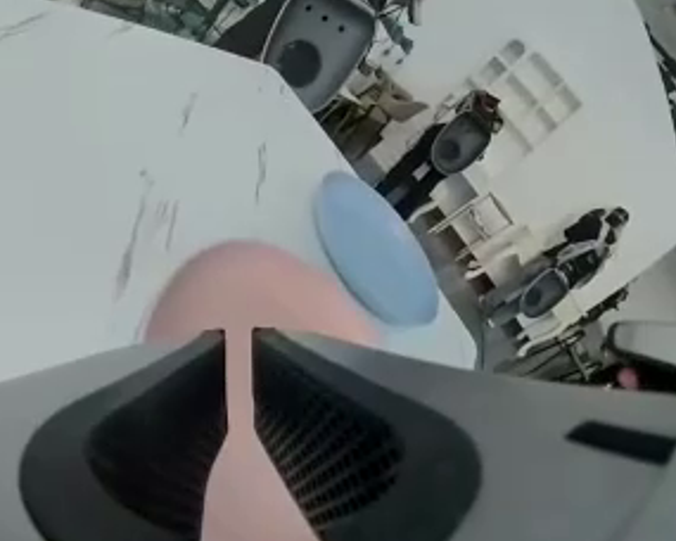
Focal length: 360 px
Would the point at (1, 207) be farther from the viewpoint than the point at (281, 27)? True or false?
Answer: False
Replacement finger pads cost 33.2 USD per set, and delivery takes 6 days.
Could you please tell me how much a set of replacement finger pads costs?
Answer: A set of replacement finger pads costs 33.2 USD.
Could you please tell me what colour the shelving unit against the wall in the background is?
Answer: White
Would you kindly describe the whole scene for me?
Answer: A gripper with dark, ridged finger pads reaches over a white tabletop with dark marble-like veins, where a pink round item and a light blue round item lie. In the tilted background there are people, grey devices and a set of shelves in a bright room.
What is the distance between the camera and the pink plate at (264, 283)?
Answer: Roughly 30.8 cm
